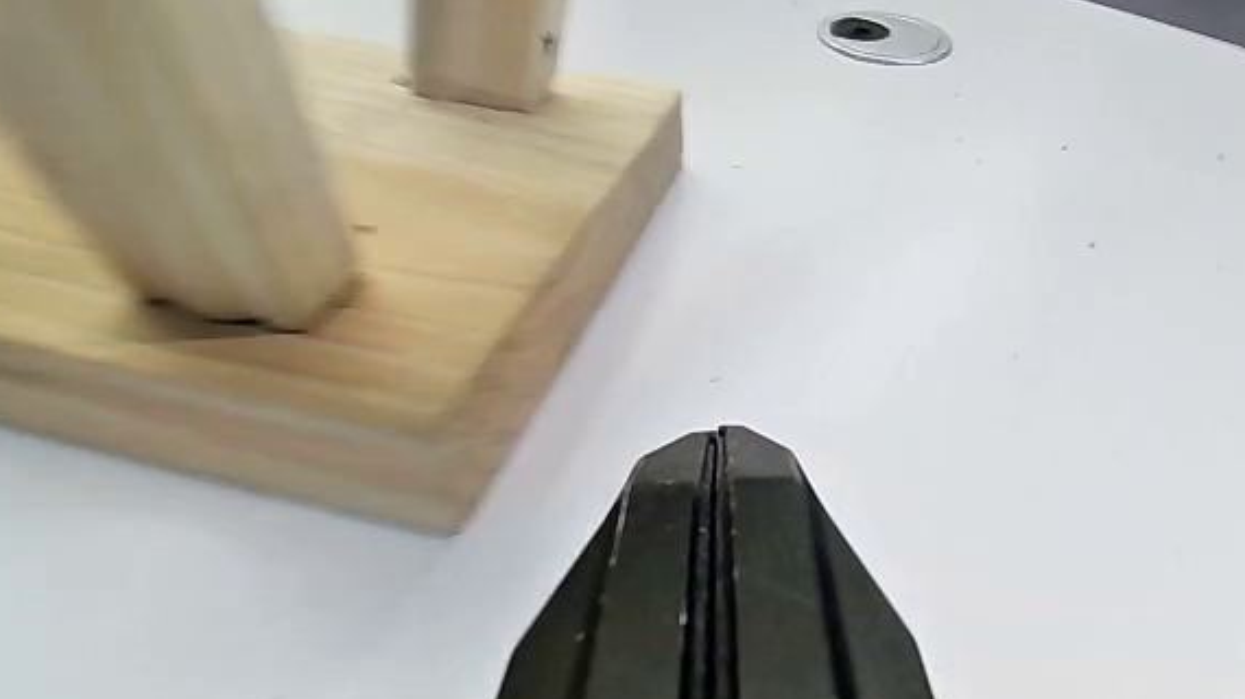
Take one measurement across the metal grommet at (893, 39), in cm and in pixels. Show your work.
Physical size ~ 6.1 cm
Edges: (819, 30), (951, 46)
Apparent size = sqrt((951 - 819)**2 + (46 - 30)**2) = 133 px
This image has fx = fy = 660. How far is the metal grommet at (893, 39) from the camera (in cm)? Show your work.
Distance = focal length * physical size / apparent size = 660 * 6.1 / 133 = 30.3 cm
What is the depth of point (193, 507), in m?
0.129
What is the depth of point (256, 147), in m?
0.104
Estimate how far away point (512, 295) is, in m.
0.136
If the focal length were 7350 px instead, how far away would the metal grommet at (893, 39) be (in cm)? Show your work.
Distance = focal length * physical size / apparent size = 7350 * 6.1 / 133 = 337.1 cm
